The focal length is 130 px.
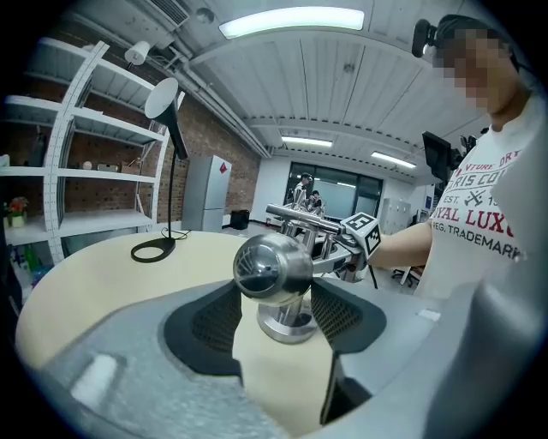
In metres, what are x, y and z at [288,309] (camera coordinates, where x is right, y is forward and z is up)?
(0.029, 0.238, -0.193)

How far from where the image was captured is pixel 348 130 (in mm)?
2089

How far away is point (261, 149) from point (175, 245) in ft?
12.57

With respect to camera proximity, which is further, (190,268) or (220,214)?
(220,214)

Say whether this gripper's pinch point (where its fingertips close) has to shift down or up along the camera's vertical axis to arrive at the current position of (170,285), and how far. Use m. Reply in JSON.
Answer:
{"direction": "down", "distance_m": 0.124}

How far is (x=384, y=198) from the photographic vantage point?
11.948ft

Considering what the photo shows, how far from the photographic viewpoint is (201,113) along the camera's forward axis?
170.4 centimetres

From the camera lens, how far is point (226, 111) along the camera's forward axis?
1.87 meters

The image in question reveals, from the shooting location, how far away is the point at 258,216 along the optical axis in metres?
4.71

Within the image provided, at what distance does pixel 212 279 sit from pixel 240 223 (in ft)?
10.46

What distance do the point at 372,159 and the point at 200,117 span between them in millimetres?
4512

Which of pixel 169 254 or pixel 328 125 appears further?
pixel 328 125

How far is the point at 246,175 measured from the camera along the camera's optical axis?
149.85 inches

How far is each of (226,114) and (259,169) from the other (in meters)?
2.67

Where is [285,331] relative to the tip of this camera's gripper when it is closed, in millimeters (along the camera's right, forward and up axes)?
(13, 92, -166)

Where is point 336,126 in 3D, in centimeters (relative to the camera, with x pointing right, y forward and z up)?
(126.6, 213.9, 186.5)

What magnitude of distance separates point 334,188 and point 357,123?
249.2 centimetres

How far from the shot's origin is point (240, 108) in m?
2.21

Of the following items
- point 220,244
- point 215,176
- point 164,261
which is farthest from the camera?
point 215,176

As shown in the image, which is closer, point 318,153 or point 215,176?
point 215,176

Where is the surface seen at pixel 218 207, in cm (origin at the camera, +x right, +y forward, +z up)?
(-94.4, 208.1, 17.7)

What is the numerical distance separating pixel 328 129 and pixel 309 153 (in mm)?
1897

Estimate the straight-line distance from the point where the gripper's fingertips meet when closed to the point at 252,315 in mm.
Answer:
232

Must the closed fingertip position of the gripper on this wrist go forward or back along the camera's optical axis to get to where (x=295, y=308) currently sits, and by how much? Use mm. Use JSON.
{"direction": "forward", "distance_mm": 127}

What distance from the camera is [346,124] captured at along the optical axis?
2.07m

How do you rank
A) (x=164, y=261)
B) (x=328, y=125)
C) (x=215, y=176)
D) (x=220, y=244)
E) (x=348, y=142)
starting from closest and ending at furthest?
(x=164, y=261), (x=220, y=244), (x=215, y=176), (x=328, y=125), (x=348, y=142)

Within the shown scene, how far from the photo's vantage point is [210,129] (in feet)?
6.64
